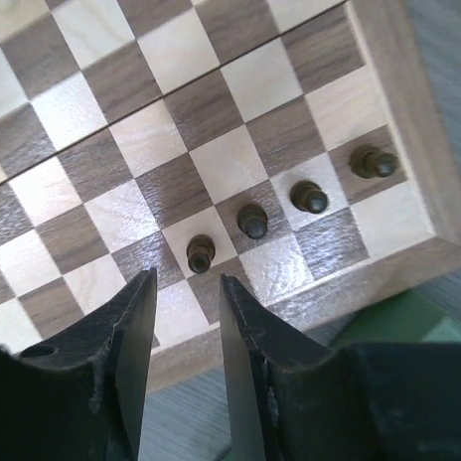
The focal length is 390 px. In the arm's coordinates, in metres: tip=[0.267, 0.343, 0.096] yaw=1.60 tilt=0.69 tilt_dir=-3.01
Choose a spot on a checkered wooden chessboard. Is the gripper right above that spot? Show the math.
Checkered wooden chessboard: at (56, 158)
Where the gripper would land: (192, 264)
Error right in the picture ~ -0.072 m
Error up in the picture ~ 0.049 m
Picture right, in the arm's axes = (cos(yaw), sin(yaw)) = (cos(1.60), sin(1.60)) = (-0.029, 1.000)
Picture up, in the arm's axes = (-sin(yaw), cos(yaw)) = (-1.000, -0.029)
Move = error right * picture right + error up * picture up = -0.072 * (-0.029, 1.000) + 0.049 * (-1.000, -0.029) = (-0.047, -0.073) m
Target = tip + move = (0.267, 0.343) + (-0.047, -0.073) = (0.220, 0.270) m
Length of the move = sqrt((-0.047)**2 + (-0.073)**2) = 0.087 m
Lined up (within 0.02 m)? 0.087 >= 0.02, so no
